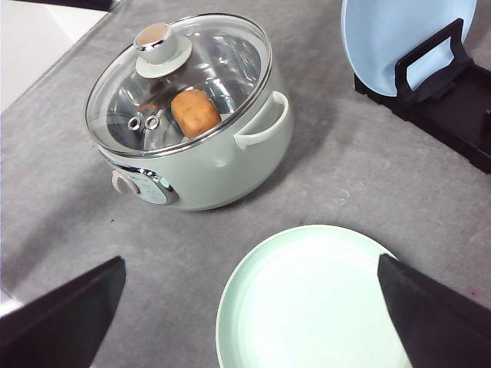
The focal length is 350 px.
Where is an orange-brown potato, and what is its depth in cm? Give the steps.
Position in the image: (196, 113)
Opposite edges: (177, 121), (211, 101)
Span in the image = √((211 - 177)² + (121 - 101)²) = 39 px
Actual span ≈ 5.1 cm
Depth = focal length × actual span / span in the image = 350 × 5.1 / 39 = 45.8 cm
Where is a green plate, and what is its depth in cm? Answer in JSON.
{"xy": [307, 300], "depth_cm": 35.9}
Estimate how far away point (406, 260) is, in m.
0.362
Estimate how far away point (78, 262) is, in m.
0.481
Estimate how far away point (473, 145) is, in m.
0.384
